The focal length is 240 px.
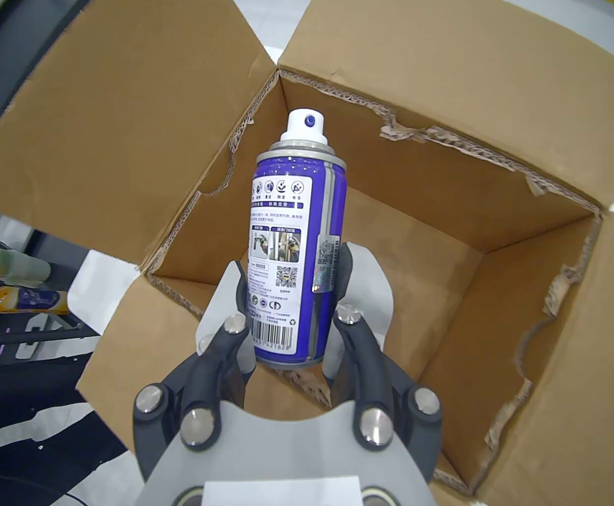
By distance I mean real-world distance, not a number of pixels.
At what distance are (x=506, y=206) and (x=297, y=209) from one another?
0.23 meters

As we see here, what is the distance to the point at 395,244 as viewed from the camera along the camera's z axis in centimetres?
33.2

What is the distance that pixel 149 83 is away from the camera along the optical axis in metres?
0.15

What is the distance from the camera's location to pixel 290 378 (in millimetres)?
179

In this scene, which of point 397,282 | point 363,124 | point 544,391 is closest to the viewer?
point 544,391

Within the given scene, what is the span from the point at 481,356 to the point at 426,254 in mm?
139

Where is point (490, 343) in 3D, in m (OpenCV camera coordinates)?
(0.167, 0.084, 0.218)

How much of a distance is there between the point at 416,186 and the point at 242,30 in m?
0.22

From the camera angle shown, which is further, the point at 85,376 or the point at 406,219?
the point at 406,219

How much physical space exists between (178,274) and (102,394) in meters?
0.12

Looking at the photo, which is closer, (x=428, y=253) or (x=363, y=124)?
(x=363, y=124)

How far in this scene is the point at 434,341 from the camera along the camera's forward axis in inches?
12.01

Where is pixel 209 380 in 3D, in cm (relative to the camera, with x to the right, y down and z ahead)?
(-2.7, 3.6, 6.5)

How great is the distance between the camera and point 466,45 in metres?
0.19

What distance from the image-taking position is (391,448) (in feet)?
0.18

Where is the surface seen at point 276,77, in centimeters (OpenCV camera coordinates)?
(-3.0, -17.1, 22.7)

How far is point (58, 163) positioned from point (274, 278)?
15.9 centimetres

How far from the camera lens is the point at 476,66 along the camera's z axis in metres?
0.19

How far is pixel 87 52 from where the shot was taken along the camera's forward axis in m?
0.12

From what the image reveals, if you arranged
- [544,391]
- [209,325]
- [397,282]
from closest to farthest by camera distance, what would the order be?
1. [209,325]
2. [544,391]
3. [397,282]

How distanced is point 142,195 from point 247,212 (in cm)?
12.7

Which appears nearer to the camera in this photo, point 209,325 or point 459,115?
point 209,325

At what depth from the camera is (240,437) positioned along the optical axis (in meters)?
0.06
